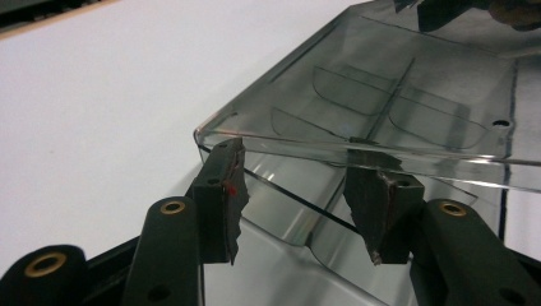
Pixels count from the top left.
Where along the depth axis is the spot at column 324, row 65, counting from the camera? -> Approximately 0.218 m.
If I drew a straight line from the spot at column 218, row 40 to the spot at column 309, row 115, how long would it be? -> Approximately 0.150 m.
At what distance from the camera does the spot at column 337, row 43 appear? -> Approximately 0.223 m.
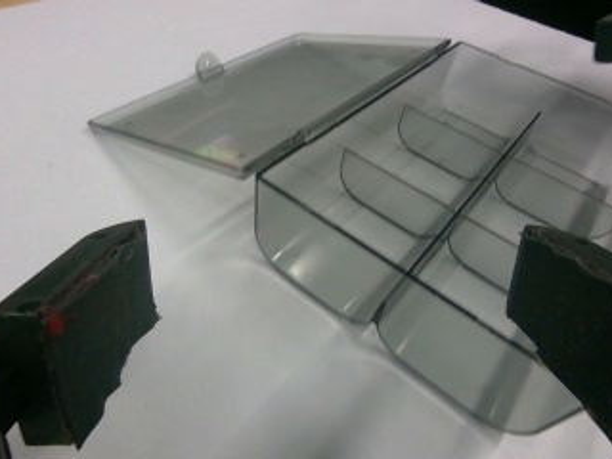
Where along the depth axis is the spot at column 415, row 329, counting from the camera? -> Approximately 0.140 m.
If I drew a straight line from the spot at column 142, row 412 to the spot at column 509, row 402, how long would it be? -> Approximately 0.118 m.
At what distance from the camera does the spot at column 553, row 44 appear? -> Approximately 0.392 m.
